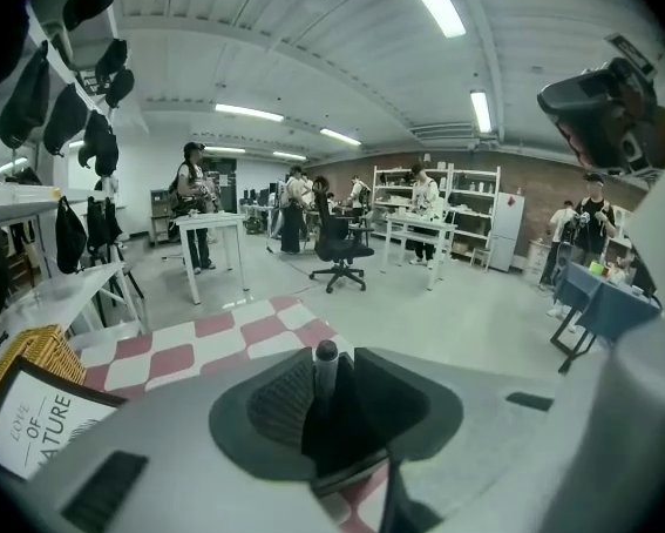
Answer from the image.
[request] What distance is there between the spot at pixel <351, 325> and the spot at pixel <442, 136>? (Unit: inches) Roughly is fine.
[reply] 164 inches
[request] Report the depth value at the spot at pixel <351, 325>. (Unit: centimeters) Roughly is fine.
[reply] 133 centimeters
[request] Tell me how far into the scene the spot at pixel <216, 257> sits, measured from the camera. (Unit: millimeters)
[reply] 2559 millimeters
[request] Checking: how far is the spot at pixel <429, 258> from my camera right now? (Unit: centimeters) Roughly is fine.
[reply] 283 centimeters
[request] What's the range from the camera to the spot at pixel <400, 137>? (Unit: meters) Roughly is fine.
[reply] 3.82 meters
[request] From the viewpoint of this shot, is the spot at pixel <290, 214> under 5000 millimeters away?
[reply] Yep
